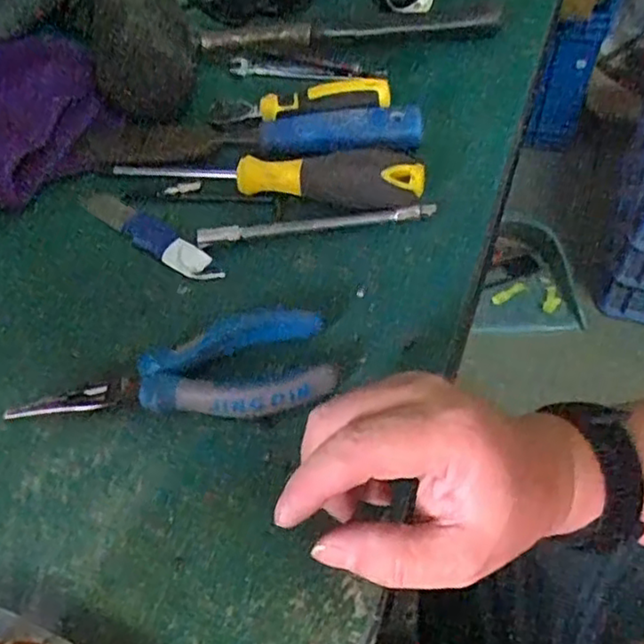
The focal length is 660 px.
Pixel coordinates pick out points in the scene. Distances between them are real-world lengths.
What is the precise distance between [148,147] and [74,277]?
0.110 meters

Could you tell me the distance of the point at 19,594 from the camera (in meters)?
0.277

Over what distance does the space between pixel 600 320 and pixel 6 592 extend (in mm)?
1279

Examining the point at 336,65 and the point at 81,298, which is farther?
the point at 336,65

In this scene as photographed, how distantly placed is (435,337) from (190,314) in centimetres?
13.1

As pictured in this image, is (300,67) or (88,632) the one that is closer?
(88,632)

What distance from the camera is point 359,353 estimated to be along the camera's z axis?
33.8cm

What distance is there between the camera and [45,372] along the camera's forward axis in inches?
13.26

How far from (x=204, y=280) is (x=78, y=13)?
0.955 feet

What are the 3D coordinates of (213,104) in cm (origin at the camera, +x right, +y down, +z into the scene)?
(-7.4, -14.8, 44.3)

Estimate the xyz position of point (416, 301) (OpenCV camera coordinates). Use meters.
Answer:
(0.051, -0.011, 0.358)

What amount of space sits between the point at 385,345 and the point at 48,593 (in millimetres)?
189

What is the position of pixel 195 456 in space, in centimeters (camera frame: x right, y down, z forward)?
(-5.9, 6.2, 30.9)

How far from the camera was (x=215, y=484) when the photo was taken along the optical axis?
30.2cm

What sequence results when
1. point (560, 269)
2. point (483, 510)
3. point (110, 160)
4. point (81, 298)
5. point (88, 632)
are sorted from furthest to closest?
1. point (560, 269)
2. point (110, 160)
3. point (81, 298)
4. point (88, 632)
5. point (483, 510)

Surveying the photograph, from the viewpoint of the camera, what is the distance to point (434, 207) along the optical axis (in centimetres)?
38.8

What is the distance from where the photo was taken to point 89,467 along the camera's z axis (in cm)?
31.0

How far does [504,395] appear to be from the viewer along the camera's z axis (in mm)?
1207

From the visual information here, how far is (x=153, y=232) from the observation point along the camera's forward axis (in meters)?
0.403

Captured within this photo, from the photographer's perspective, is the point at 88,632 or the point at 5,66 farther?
the point at 5,66

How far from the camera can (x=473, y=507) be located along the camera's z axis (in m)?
0.242

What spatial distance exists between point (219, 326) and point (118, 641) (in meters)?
0.151

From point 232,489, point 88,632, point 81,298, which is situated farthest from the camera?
point 81,298
